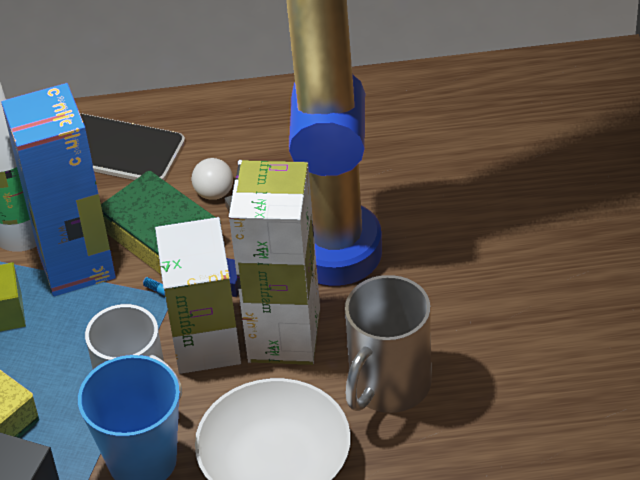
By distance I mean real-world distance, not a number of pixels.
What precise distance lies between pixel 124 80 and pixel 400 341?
143.3cm

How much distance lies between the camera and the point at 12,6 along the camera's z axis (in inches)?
122.99

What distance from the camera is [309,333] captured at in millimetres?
1729

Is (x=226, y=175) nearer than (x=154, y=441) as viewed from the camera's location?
No

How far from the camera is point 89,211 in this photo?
5.819 feet

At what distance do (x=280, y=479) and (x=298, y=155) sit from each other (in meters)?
0.296

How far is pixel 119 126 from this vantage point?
6.533ft

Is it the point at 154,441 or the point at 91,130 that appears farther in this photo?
the point at 91,130

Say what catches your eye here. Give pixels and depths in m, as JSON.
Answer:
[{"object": "ball", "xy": [212, 178], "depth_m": 1.889}, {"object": "bowl", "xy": [273, 433], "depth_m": 1.706}]

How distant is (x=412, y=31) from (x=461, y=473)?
1.464 m

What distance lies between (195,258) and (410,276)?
0.809 feet

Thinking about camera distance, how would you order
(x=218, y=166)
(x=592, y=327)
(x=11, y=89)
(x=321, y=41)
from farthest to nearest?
(x=11, y=89), (x=218, y=166), (x=592, y=327), (x=321, y=41)

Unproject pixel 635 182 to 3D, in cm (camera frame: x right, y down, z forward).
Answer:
(32.4, -5.9, 190.4)

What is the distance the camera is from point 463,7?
305.9 centimetres

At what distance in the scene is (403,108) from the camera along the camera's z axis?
1998mm

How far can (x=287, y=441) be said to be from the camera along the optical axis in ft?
5.575

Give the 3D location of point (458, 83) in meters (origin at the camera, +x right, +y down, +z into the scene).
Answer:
(0.151, -0.171, 2.020)

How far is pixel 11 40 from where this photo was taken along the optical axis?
3064 mm
